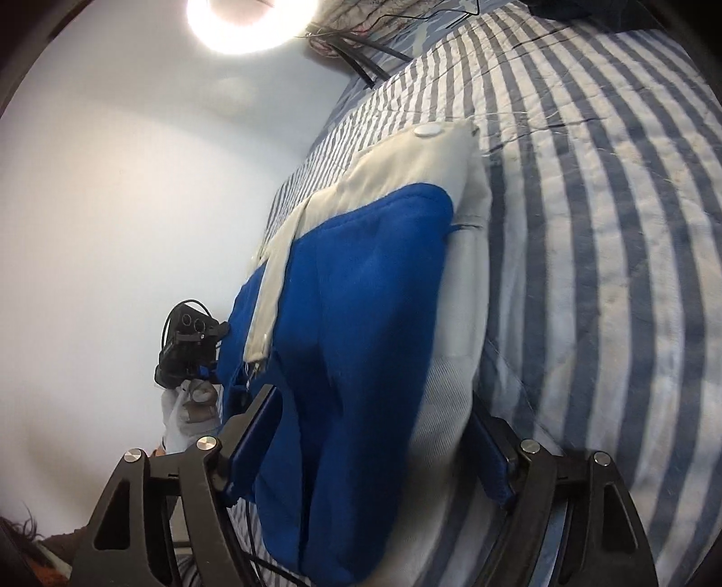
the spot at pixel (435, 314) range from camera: 9.3 cm.
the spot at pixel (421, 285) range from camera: 9.1 cm.
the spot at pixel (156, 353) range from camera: 54.9 cm.
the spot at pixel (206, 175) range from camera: 63.3 cm.
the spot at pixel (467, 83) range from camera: 16.6 cm.
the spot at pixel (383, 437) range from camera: 8.9 cm.
